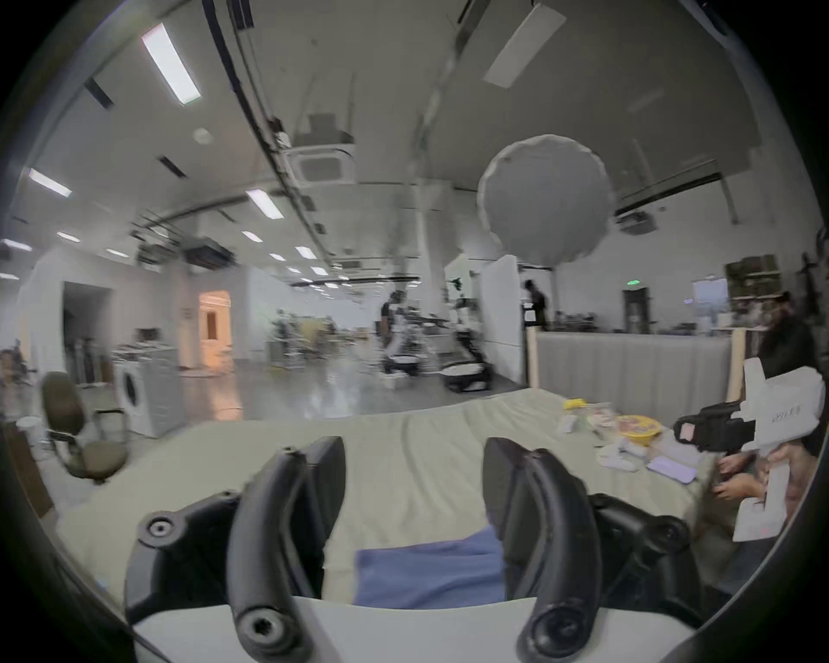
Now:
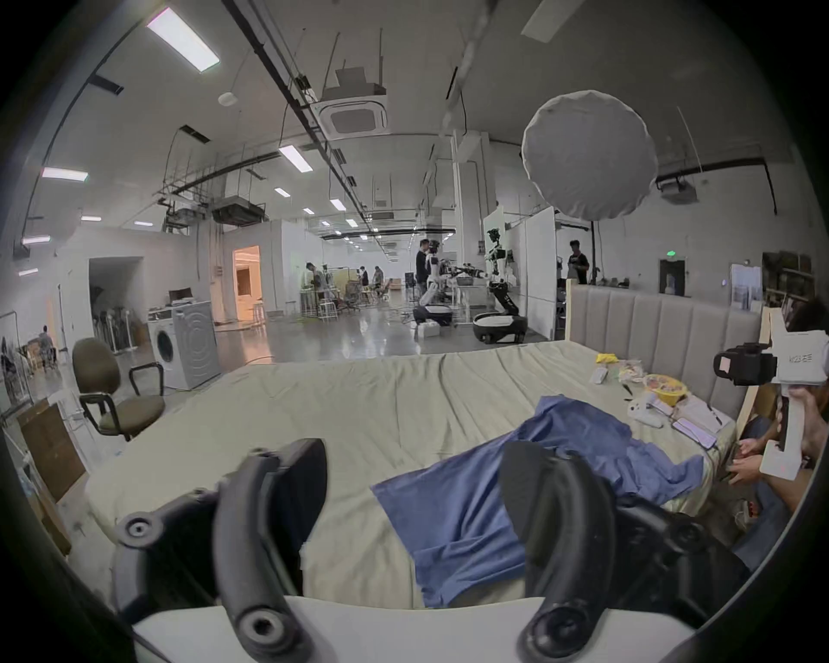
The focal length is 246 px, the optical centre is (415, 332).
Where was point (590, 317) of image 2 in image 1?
[555, 363]
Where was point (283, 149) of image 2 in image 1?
[252, 193]
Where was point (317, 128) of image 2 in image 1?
[287, 174]
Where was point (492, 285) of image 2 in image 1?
[458, 334]
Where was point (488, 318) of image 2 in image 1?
[455, 367]
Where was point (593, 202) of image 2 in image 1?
[551, 248]
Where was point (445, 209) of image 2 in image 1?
[410, 257]
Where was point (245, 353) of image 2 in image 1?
[211, 402]
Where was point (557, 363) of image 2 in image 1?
[523, 414]
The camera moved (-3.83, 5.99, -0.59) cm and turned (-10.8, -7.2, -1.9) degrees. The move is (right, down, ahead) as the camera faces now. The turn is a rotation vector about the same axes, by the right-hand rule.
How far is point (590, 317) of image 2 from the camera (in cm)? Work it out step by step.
In image 1: (555, 363)
Lens distortion: too large to triangulate
Estimated depth ~ 112.1 cm
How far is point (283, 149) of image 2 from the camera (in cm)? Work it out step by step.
In image 1: (252, 193)
Lens distortion: too large to triangulate
Estimated depth ~ 308.0 cm
